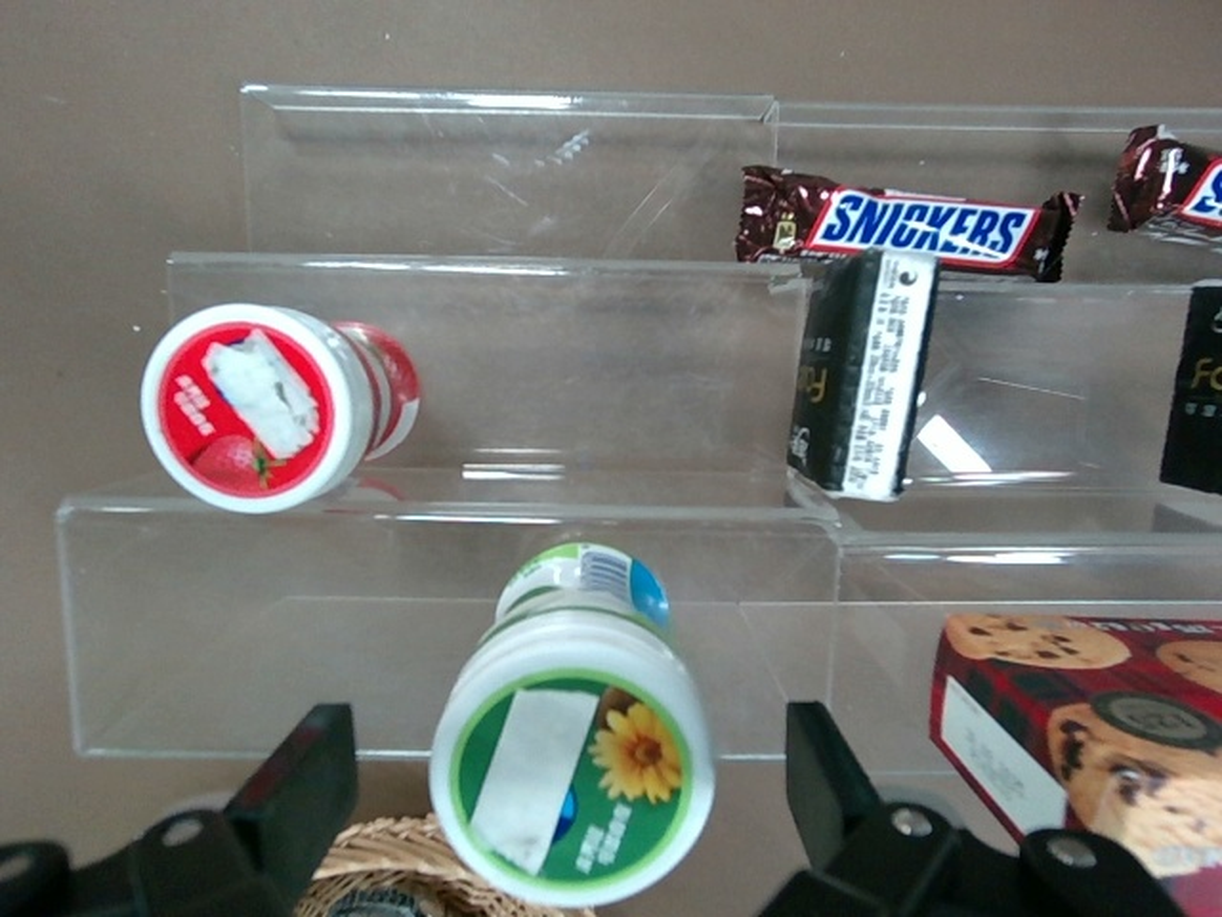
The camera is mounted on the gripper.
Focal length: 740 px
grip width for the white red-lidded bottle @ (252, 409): 0.052 m
